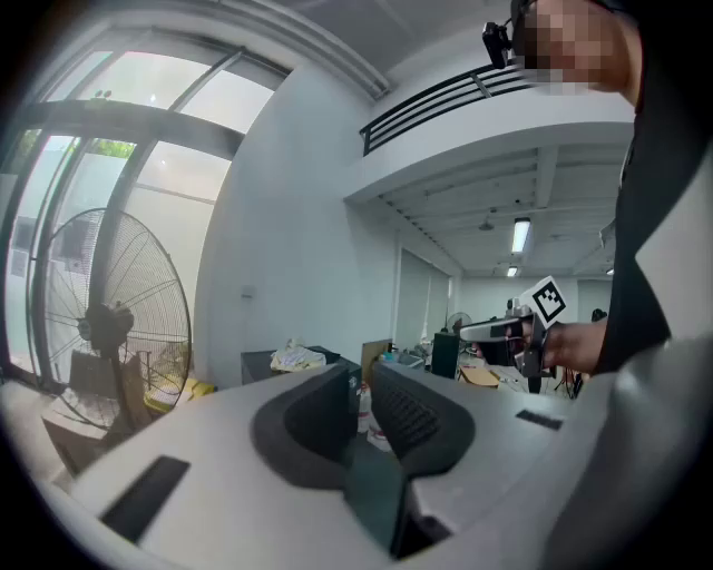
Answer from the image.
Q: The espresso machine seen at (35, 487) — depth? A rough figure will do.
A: no espresso machine visible
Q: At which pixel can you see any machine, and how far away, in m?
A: (267, 365), 0.8 m
